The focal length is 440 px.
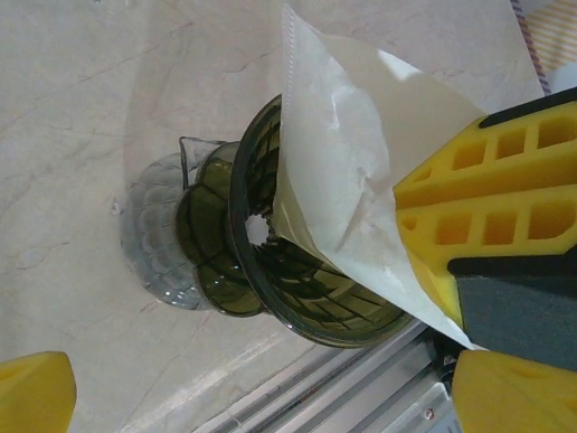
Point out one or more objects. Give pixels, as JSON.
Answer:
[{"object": "white coffee filter", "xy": [350, 178]}]

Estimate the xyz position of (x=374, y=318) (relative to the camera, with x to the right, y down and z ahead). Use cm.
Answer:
(3.5, 4.2, 18.5)

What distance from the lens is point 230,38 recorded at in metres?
0.36

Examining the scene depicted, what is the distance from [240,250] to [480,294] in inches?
2.90

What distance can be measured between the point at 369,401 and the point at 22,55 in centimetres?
37.6

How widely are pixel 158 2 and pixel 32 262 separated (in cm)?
21.2

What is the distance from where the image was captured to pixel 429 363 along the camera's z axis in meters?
0.43

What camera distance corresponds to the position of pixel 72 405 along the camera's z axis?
92 millimetres

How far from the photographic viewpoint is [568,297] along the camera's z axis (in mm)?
95

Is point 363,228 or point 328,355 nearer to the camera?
point 363,228

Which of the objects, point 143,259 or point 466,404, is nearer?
point 466,404

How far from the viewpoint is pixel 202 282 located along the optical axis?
216 mm

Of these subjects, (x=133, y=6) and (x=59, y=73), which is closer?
(x=59, y=73)

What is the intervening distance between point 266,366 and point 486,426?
268mm

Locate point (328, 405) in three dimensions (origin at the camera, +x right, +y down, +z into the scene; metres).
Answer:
(0.032, 0.154, 0.362)

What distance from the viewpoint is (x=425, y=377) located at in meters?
0.42

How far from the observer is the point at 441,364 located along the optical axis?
0.43 meters

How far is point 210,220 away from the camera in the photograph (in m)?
0.22
